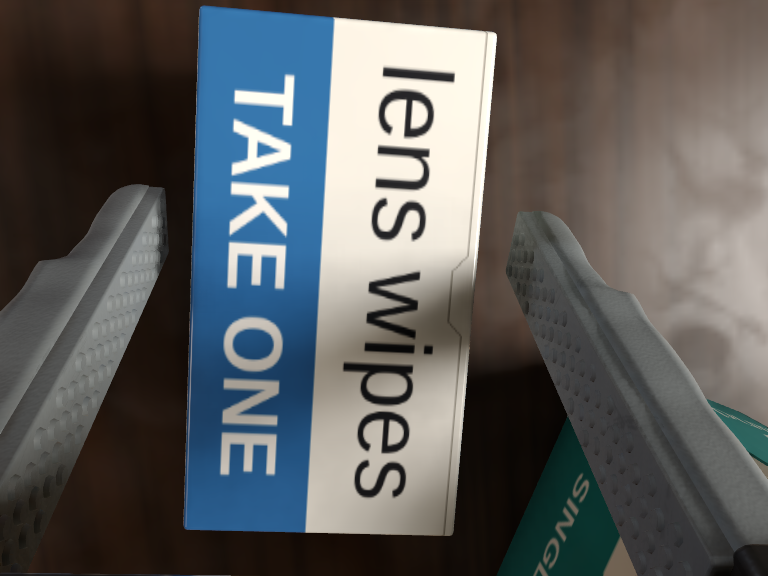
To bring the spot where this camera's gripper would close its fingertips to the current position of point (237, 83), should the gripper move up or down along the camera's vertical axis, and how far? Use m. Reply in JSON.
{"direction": "up", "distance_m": 0.027}

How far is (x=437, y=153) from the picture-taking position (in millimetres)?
147

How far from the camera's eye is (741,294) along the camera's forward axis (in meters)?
0.247

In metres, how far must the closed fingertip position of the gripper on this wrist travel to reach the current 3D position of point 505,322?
0.093

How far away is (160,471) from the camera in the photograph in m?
0.239

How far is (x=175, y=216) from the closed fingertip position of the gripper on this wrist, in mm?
83

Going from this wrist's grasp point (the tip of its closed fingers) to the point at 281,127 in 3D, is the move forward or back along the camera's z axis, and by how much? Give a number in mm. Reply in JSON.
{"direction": "back", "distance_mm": 24}

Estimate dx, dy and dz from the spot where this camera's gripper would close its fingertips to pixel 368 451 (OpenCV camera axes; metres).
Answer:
(0.006, 0.049, -0.013)

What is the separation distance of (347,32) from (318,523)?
0.343ft

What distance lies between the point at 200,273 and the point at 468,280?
56mm

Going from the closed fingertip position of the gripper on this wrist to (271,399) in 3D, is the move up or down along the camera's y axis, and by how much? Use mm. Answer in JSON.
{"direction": "down", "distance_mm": 37}

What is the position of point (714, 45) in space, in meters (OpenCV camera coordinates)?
(0.109, -0.080, 0.233)

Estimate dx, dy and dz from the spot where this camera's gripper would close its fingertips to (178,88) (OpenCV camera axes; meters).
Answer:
(-0.055, -0.049, 0.054)

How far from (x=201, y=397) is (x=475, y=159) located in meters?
0.076

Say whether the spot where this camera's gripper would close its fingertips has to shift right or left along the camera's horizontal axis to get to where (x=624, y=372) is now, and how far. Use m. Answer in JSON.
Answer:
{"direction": "right", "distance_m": 0.048}

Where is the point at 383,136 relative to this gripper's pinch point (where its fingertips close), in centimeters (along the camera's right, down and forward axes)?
(1.0, -1.8, -2.2)

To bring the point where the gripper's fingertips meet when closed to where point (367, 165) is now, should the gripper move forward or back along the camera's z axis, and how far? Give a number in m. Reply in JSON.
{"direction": "back", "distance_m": 0.022}

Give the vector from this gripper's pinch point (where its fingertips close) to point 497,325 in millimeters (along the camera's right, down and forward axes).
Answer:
(48, 26, 74)

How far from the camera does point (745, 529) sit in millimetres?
84

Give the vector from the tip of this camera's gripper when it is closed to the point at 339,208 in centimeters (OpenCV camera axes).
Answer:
(0.0, -0.3, -2.1)
